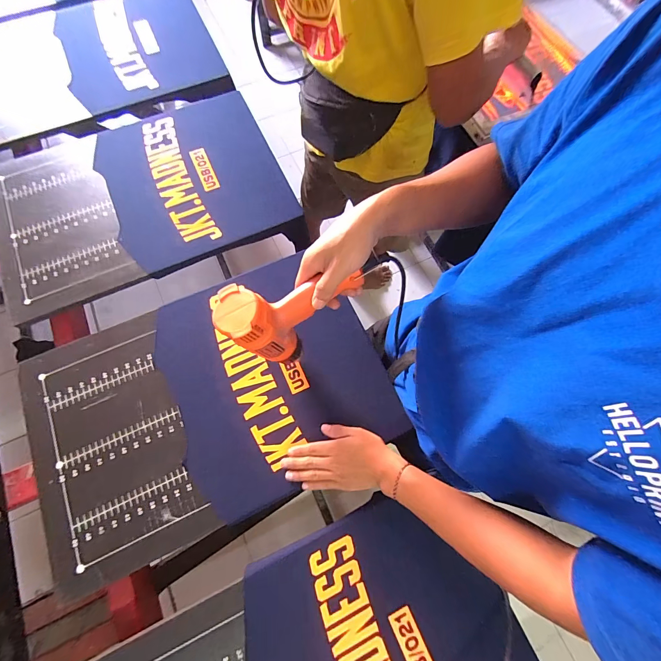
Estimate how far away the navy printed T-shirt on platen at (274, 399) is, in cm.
59.0
